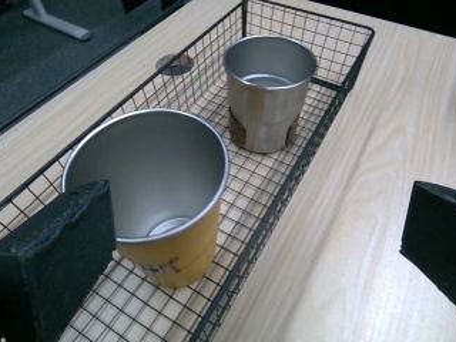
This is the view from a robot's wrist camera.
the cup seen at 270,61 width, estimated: 0.06 meters
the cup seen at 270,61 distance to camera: 0.29 meters
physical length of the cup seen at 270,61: 0.11 meters
